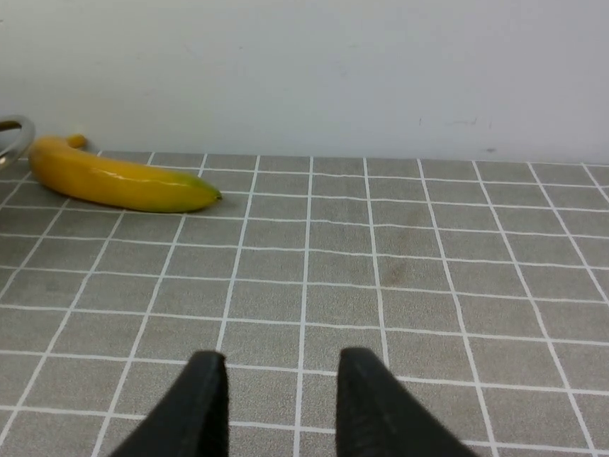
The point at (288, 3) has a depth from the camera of 0.481 m.
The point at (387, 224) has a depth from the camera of 0.455 m.
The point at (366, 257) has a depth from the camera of 0.419 m.
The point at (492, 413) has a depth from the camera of 0.312 m.
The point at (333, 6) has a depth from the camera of 0.484 m.
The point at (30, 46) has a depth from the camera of 0.497 m.
